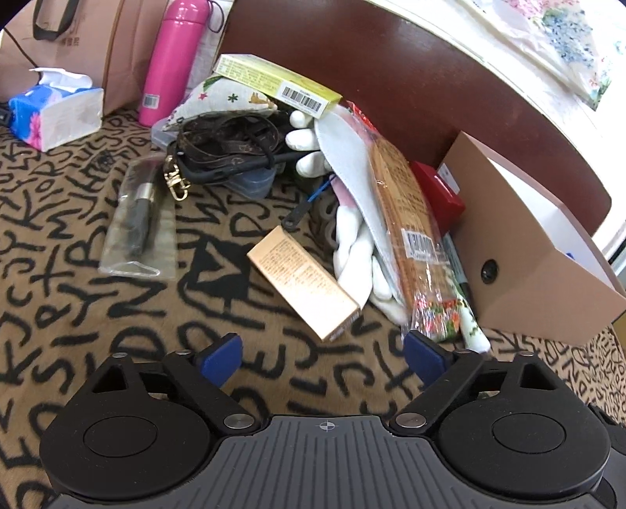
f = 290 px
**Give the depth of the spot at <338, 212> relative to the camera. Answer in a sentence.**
The depth is 0.246 m.

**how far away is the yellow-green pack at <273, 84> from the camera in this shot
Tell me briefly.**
Approximately 0.228 m.

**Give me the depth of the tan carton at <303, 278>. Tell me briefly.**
Somewhere near 0.187 m.

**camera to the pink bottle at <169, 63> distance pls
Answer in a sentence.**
Its depth is about 0.280 m.

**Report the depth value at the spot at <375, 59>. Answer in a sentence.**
The spot at <375, 59> sits about 0.327 m away.

